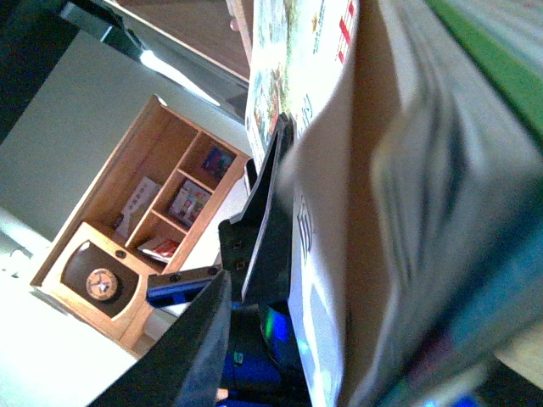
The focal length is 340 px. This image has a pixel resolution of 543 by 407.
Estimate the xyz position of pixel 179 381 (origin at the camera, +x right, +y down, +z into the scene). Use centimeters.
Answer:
(-1.7, 3.1, 6.0)

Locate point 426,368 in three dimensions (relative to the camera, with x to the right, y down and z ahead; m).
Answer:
(0.033, 0.034, 0.071)

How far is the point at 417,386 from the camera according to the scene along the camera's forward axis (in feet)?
0.243

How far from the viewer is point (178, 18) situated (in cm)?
64.4

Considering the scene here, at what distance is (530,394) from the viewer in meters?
0.062

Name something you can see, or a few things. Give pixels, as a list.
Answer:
- book [322,213]
- wooden cabinet [145,220]

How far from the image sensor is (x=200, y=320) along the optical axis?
7.7 centimetres

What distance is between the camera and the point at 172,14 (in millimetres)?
646

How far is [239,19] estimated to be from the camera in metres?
0.451

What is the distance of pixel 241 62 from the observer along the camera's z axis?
2.031 feet

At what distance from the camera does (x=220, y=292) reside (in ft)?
0.285
